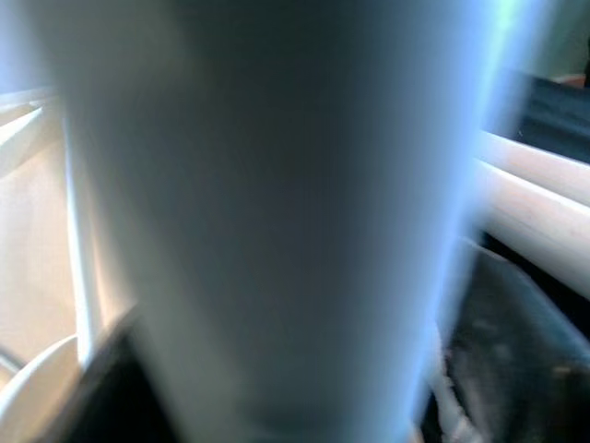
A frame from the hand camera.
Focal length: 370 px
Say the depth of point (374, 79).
4.8 centimetres or so.
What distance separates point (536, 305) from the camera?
It's roughly 6.3 centimetres from the lens.
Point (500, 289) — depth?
6.5 centimetres from the camera.
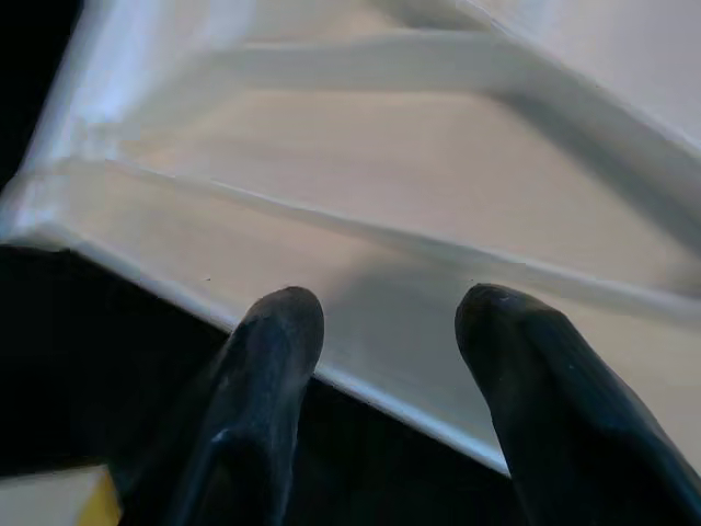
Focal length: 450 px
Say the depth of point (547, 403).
6.5 centimetres or so.
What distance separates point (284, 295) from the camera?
It's roughly 9.5 centimetres from the lens.
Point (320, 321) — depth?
9.8 centimetres from the camera.
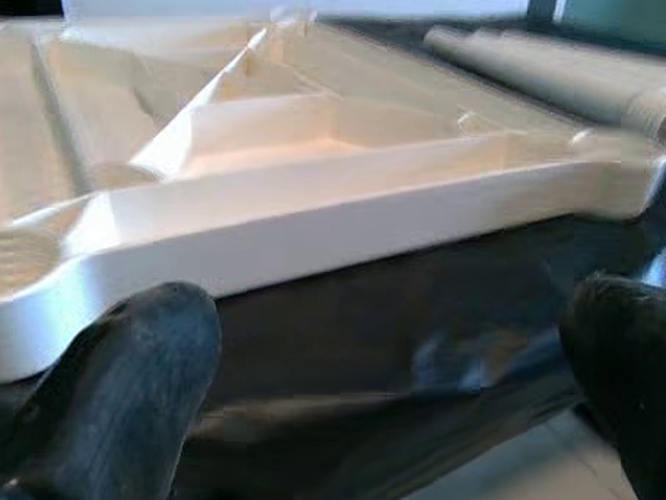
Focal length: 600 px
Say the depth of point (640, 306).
8.2 centimetres or so.
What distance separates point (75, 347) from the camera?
It's roughly 7.1 centimetres from the lens.
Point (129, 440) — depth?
6.7 centimetres from the camera.
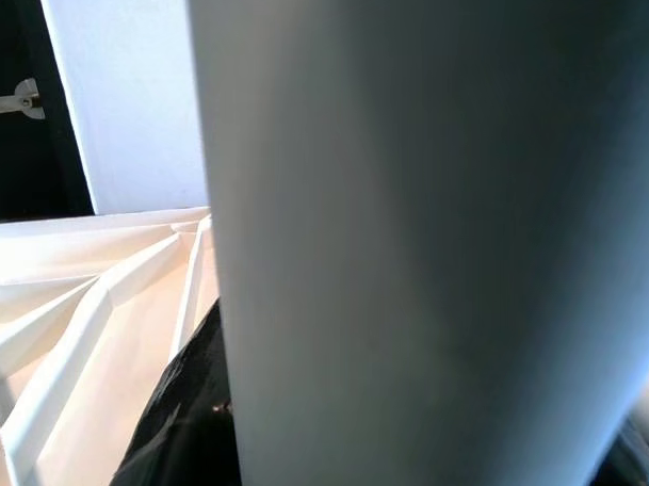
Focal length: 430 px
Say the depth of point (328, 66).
6.2 centimetres or so.
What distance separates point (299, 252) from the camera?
It's roughly 6.2 centimetres from the lens.
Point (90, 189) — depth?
64.8 centimetres from the camera.
